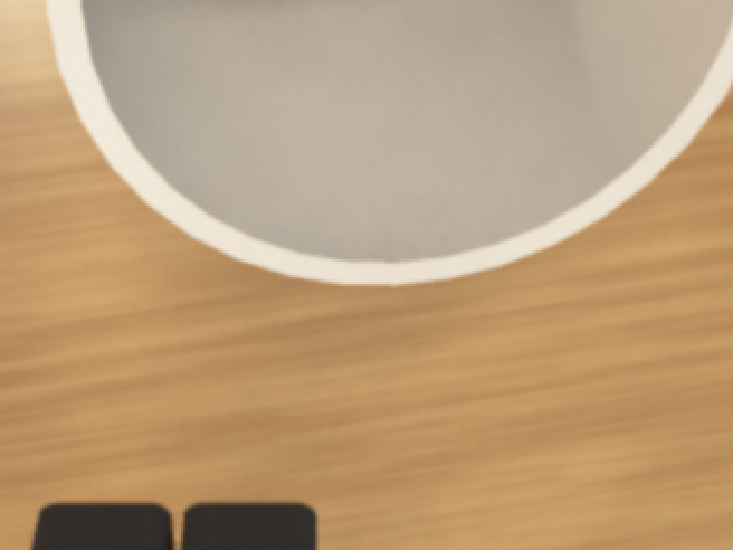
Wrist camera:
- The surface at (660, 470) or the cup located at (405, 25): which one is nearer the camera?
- The cup located at (405, 25)
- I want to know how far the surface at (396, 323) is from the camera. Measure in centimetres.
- 25.3 centimetres
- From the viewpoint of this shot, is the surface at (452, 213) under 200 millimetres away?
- Yes
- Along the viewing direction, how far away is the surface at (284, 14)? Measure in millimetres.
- 164 millimetres
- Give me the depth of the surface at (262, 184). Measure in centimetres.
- 13.7 centimetres
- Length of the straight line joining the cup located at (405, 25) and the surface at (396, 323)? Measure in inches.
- 3.9 inches
